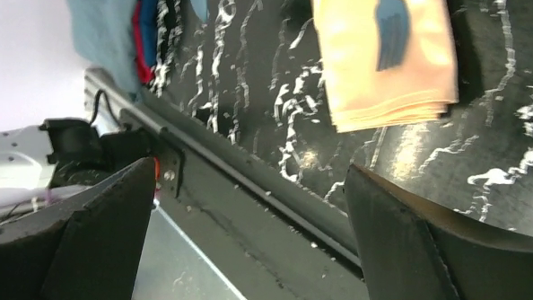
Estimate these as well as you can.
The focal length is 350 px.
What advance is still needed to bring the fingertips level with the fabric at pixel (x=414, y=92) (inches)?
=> 2.7in.
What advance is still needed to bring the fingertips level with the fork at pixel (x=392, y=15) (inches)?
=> 4.6in.
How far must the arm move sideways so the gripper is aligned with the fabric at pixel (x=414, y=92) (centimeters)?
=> 10.1cm right.
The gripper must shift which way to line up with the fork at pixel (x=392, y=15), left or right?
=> Right.
